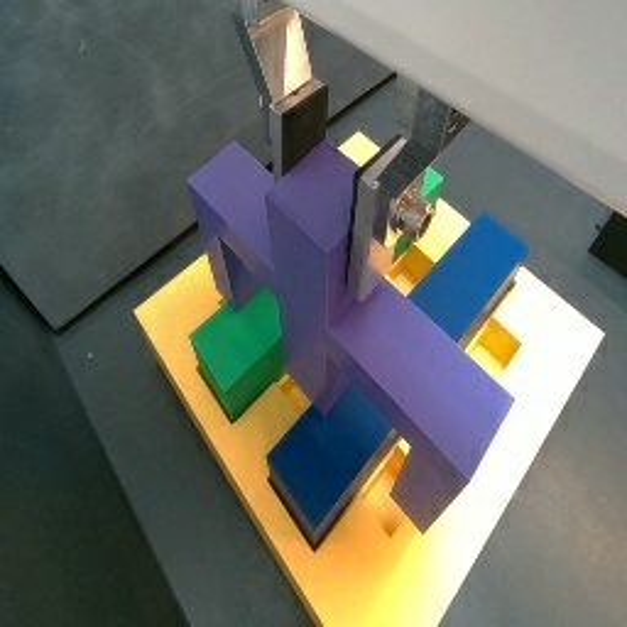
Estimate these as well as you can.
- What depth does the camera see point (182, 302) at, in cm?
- Roughly 27.1 cm
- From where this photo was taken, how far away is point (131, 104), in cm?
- Roughly 33.5 cm
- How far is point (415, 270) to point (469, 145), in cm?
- Roughly 19.9 cm
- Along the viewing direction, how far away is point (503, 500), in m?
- Roughly 0.210 m
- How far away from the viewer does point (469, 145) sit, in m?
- Roughly 0.433 m
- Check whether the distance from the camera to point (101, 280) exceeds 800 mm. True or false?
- False
